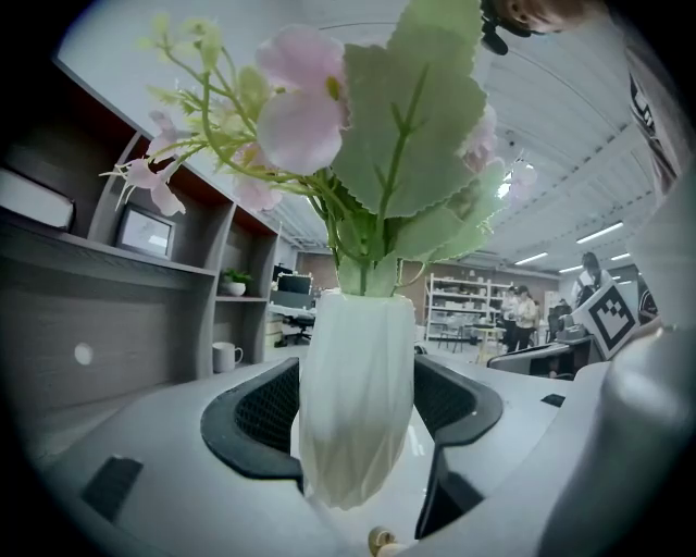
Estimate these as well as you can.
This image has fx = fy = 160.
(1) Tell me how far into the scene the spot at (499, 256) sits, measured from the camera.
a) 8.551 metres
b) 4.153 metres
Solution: b
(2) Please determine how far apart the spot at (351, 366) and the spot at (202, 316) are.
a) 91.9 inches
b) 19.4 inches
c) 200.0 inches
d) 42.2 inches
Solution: b
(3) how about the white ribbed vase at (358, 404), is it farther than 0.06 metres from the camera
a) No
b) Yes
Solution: b
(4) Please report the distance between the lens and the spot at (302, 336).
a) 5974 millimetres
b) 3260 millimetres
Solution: b
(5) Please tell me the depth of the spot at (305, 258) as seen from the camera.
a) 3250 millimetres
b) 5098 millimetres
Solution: b
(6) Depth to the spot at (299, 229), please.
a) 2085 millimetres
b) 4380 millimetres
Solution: b
